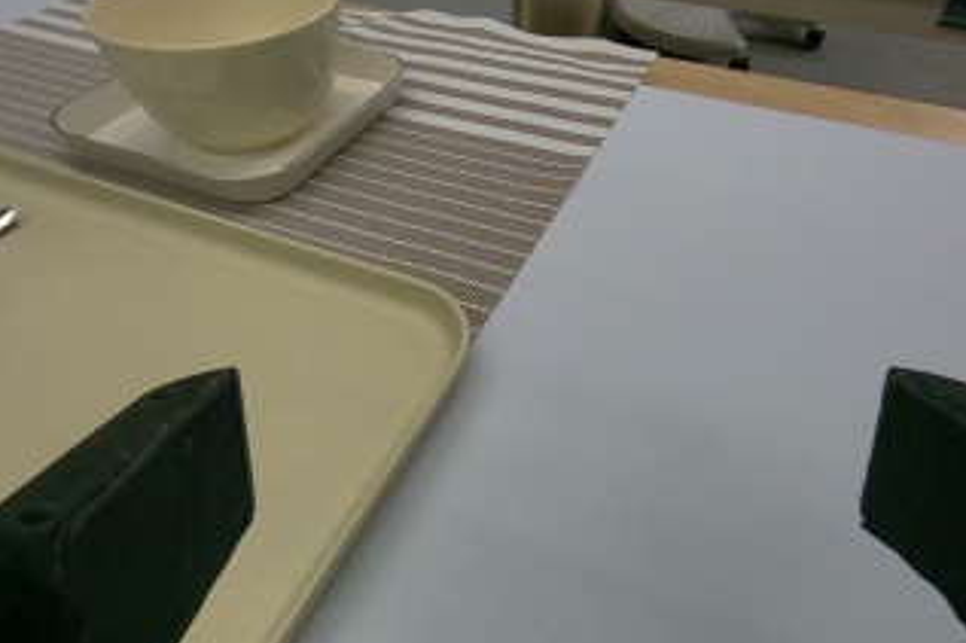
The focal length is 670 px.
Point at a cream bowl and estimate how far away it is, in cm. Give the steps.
Position in the image: (214, 50)
Endpoints: (114, 68), (330, 68)
Apparent span = 330 - 114 = 216 px
Real span: about 9.6 cm
Distance = focal length * real span / apparent span = 670 * 9.6 / 216 = 29.8 cm
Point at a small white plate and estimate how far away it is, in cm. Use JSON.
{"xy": [105, 123], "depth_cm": 36.7}
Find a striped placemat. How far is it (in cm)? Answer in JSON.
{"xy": [431, 202], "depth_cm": 31.7}
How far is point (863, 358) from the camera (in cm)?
24.9
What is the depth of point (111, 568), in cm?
6.3
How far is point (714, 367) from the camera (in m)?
0.245
